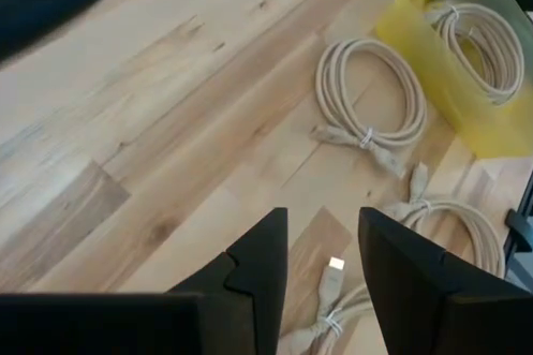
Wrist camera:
[INFO] the yellow tray at <502, 130> horizontal side vs hand: right
[INFO] remaining fingertip advance to the yellow tray at <502, 130> (centimetres): 31.5
